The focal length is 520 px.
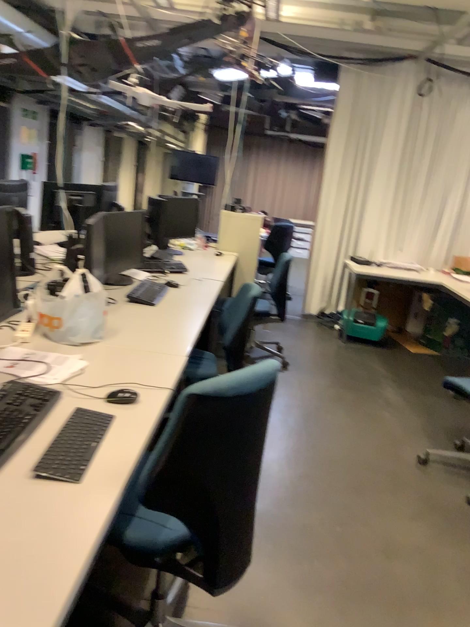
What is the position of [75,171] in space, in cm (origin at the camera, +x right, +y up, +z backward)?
(-121, 106, -395)

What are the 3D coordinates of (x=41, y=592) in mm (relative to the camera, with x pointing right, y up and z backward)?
(-320, -462, -856)

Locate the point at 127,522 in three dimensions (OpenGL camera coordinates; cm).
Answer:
(-29, -55, -137)

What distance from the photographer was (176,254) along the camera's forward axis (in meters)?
4.12

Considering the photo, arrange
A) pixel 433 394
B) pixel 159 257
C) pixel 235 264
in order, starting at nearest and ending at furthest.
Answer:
pixel 159 257 < pixel 433 394 < pixel 235 264

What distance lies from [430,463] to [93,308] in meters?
2.09

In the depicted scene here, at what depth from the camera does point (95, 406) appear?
1537mm

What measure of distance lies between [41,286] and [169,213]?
8.22ft

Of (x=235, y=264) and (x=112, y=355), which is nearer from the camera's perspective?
(x=112, y=355)

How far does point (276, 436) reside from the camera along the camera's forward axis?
307cm

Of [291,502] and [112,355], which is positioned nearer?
[112,355]

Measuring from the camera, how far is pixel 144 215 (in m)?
3.69

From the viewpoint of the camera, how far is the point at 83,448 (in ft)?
4.27

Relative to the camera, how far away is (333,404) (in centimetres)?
364

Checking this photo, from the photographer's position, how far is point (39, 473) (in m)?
1.18

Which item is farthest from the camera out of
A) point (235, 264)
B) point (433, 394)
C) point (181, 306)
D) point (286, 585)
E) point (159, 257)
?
point (235, 264)

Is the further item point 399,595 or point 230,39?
point 230,39

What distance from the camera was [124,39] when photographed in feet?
10.9

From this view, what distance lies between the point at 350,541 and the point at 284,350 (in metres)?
2.52

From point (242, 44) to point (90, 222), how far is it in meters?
1.34

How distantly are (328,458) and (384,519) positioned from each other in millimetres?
533

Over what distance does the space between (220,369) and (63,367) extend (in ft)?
4.39

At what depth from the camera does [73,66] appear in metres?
3.50
